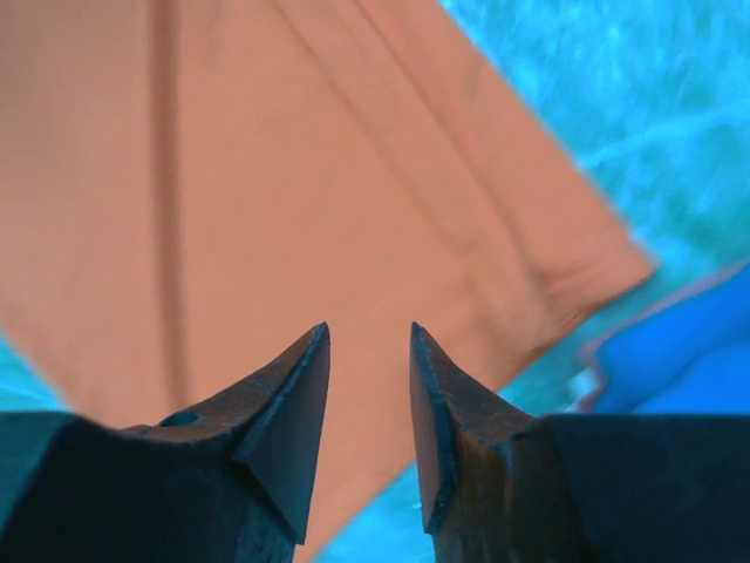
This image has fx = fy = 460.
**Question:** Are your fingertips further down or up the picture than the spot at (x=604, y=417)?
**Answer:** up

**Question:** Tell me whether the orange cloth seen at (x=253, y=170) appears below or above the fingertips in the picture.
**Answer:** above

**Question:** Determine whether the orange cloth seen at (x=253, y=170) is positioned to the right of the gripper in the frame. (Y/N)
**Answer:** N

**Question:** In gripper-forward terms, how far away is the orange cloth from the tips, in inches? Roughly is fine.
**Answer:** 5 in

